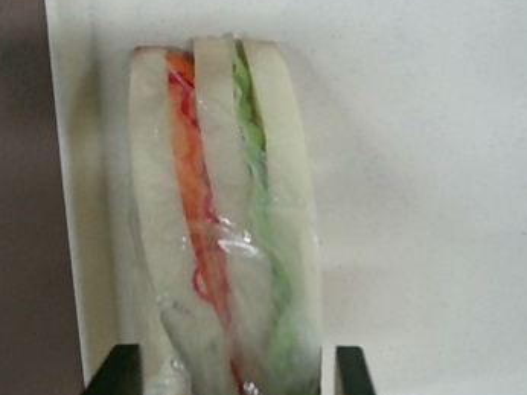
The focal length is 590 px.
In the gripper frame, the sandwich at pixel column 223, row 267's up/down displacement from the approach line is thirty-four millimetres up.
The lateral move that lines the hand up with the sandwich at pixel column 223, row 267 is three millimetres to the left.
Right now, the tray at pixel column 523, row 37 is one hundred forty-one millimetres from the gripper tips.
